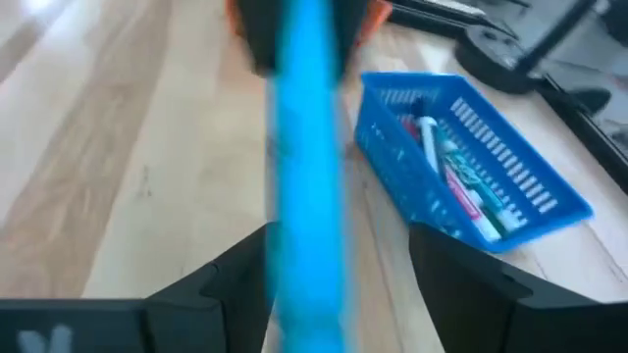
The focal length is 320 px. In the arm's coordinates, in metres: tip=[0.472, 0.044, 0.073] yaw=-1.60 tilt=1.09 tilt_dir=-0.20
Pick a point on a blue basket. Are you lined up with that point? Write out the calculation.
Blue basket: pixel (546, 204)
Where the gripper would land if lowered vertically: (287, 311)
Gap right in the image ≈ 0.181 m
Gap up in the image ≈ 0.080 m
Image right, in the arm's axes = (cos(yaw), sin(yaw)) = (cos(-1.60), sin(-1.60)) = (-0.029, -1.000)
Image up, in the arm's axes = (-sin(yaw), cos(yaw)) = (1.000, -0.029)
Move = gap right × image right + gap up × image up = 0.181 × (-0.029, -1.000) + 0.080 × (1.000, -0.029) = (0.075, -0.183) m
Target = tip + move = (0.472, 0.044) + (0.075, -0.183) = (0.547, -0.139) m
Length of the move = √(0.075² + (-0.183)²) = 0.198 m
Lined up (within 0.02 m)? 0.198 ≥ 0.02, so no
